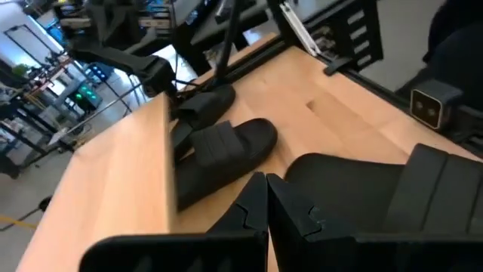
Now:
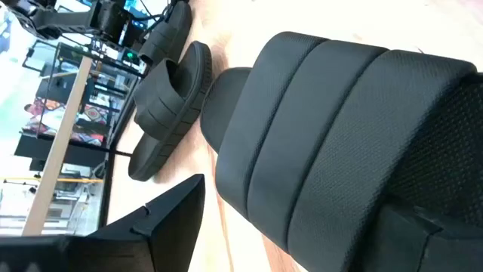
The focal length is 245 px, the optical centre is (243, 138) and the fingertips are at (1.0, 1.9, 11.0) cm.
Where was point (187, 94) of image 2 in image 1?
[252, 154]
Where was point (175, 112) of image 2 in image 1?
[237, 163]
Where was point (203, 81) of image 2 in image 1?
[268, 148]
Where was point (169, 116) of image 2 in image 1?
[230, 165]
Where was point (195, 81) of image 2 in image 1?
[263, 147]
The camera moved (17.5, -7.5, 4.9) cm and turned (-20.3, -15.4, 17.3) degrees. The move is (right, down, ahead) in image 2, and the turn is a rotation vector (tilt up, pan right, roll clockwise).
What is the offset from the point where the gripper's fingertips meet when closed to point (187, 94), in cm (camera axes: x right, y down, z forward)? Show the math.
In image 1: (252, 154)
Lens distortion: small
With the camera's turn undone = (252, 154) rotated by (20.3, 15.4, -17.3) degrees = (313, 50)
Parallax in x = 313 − 187 = 126 px
Pixels from centre = 313 − 243 = 70 px
Depth = (focal length × move right − pixels from centre × move ahead) ÷ parallax = (245 × 17.5 − 70 × 4.9) ÷ 126 = (4287.5 − 343) ÷ 126 = 3944.5 ÷ 126 = 31.3 cm
Right of the camera = (x − centre x) × depth ÷ focal length = (187 − 243) × 31.3 ÷ 245 = -7.2 cm
Down from the camera = (y − centre y) × depth ÷ focal length = (94 − 138) × 31.3 ÷ 245 = -5.6 cm
From the fingertips = (right, down, depth) − fingertips = (-7.2, -5.6, 31.3) − (1.0, 1.9, 11.0) = (-8.2, -7.5, 20.3) cm
If I closed now, would that point be between the fingertips? no
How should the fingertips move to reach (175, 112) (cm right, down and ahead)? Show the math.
In image 1: (237, 163)
Lens distortion: small
With the camera's turn undone = (237, 163) rotated by (20.3, 15.4, -17.3) degrees = (299, 65)
Parallax in x = 299 − 175 = 124 px
Pixels from centre = 299 − 243 = 56 px
Depth = (focal length × move right − pixels from centre × move ahead) ÷ parallax = (245 × 17.5 − 56 × 4.9) ÷ 124 = (4287.5 − 274.4) ÷ 124 = 4013.1 ÷ 124 = 32.4 cm
Right of the camera = (x − centre x) × depth ÷ focal length = (175 − 243) × 32.4 ÷ 245 = -9.0 cm
Down from the camera = (y − centre y) × depth ÷ focal length = (112 − 138) × 32.4 ÷ 245 = -3.4 cm
From the fingertips = (right, down, depth) − fingertips = (-9.0, -3.4, 32.4) − (1.0, 1.9, 11.0) = (-10.0, -5.3, 21.4) cm
If I closed now, would that point be between the fingertips? no
